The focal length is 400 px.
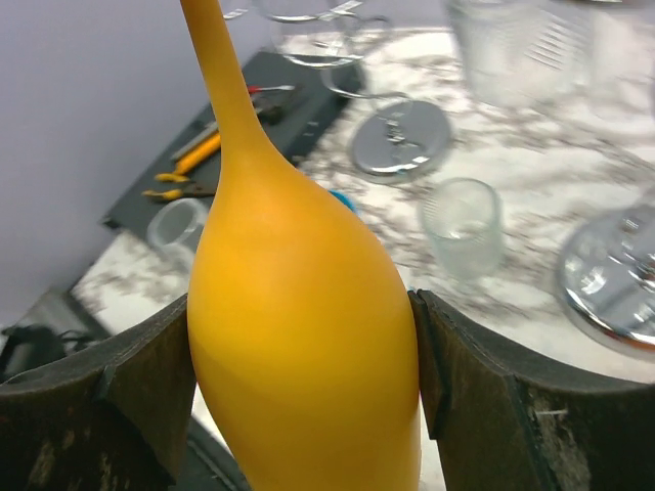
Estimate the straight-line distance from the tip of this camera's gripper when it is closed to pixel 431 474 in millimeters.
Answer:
281

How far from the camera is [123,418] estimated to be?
8.6 cm

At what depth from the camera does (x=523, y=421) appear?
2.70 inches

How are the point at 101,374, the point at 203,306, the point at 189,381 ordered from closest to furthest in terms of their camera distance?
the point at 101,374
the point at 203,306
the point at 189,381

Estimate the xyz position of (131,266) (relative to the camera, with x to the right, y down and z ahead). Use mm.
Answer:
(-341, 31, 683)

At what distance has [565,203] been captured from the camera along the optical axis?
429 mm

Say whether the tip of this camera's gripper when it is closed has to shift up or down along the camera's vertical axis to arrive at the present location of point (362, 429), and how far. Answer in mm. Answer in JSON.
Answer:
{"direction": "down", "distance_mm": 28}

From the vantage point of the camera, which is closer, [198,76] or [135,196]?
[135,196]

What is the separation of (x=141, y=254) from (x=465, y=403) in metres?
0.693

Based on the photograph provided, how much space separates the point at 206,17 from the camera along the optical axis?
0.083 metres

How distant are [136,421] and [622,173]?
49.9 centimetres

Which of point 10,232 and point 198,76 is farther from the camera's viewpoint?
point 198,76

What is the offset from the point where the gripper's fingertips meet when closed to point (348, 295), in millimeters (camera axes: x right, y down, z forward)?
(10, -8, -50)

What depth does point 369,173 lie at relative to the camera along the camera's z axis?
555 mm

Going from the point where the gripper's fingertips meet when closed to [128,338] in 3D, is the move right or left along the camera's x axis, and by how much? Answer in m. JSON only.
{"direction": "left", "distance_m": 0.045}

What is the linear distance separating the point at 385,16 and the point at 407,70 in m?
0.167

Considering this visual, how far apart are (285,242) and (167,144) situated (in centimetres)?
82.2

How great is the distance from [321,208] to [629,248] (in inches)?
14.87

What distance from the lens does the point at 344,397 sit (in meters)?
0.100

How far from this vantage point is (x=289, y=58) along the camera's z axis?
0.747 m

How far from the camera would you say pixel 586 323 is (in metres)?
0.352

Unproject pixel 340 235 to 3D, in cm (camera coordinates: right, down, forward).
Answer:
(0.2, -0.3, 10.2)

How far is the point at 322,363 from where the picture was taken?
0.316 feet

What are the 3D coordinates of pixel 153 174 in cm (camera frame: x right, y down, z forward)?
(-32.4, -13.5, 72.8)

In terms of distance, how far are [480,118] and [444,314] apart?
0.500 m

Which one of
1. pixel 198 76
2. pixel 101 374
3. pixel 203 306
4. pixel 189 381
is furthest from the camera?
pixel 198 76

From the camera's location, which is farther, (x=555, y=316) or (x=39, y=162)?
(x=39, y=162)
